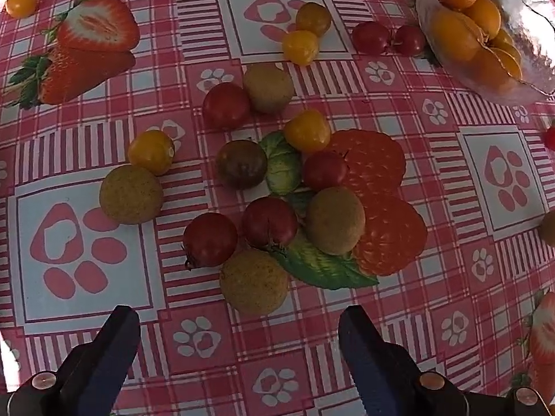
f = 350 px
To place a cup beside the tan round fruit located at <130, 196> on the side away from the brown round fruit located at <241, 163>, should it go right or left of the tan round fruit located at <130, 196> in the image? left
Sweeping across the picture rightward, which of the yellow tomato located at <150, 150> or the brown round fruit located at <241, 163> gets touched first? the yellow tomato
Which side edge of the image, left or right, would the tan round fruit located at <130, 196> reach first if pushed sideways along the shortest route out? left
If the yellow tomato located at <150, 150> were pushed directly toward the centre of the photo, which way would it move in the image, right or left? right
